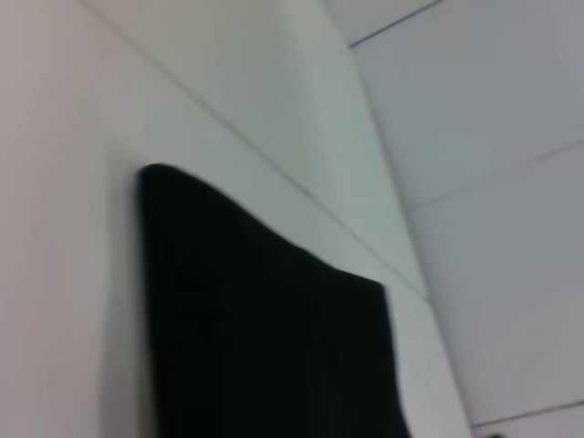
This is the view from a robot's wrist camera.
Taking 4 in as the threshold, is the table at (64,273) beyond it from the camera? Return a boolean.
True
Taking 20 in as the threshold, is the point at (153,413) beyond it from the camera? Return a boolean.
False
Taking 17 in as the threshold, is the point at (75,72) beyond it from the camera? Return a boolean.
False
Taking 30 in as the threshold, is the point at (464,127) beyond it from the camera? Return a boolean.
True
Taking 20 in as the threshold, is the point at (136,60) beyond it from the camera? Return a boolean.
False
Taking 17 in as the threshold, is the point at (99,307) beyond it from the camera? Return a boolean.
False
